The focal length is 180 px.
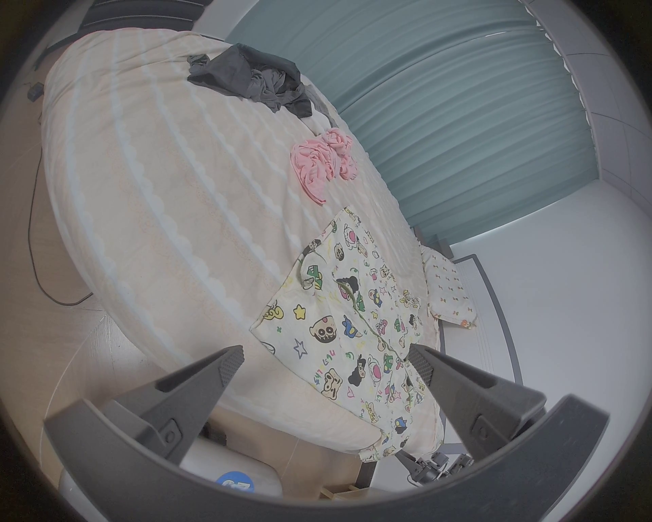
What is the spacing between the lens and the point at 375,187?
0.935 m

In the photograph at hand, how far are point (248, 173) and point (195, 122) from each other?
0.132 m

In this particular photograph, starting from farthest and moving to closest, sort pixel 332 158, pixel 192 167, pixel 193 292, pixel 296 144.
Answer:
pixel 332 158
pixel 296 144
pixel 192 167
pixel 193 292

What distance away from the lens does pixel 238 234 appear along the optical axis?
0.214 m

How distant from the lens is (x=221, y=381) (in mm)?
70

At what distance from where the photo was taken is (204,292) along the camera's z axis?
0.526ft

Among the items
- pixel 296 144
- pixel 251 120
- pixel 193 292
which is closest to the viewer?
pixel 193 292

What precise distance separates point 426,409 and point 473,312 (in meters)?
0.736

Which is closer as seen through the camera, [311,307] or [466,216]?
[311,307]

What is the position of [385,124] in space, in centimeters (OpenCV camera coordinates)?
(50.0, -112.4, 117.9)

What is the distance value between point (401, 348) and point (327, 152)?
1.919ft

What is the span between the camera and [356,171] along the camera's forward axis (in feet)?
2.142

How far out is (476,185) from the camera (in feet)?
3.908

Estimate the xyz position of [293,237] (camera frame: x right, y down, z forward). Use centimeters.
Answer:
(-5.3, -4.0, 29.2)

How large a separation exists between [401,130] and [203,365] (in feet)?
5.625

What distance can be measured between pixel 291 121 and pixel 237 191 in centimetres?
39.7

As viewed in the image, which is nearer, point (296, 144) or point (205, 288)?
point (205, 288)

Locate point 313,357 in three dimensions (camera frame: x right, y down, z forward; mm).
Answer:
(-16, 138, 233)

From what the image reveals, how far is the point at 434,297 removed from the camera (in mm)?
951

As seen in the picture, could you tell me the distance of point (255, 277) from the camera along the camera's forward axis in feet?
0.694

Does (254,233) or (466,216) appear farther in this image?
(466,216)

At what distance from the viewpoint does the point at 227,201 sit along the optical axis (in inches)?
8.43

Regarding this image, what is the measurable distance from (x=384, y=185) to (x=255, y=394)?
1328 mm
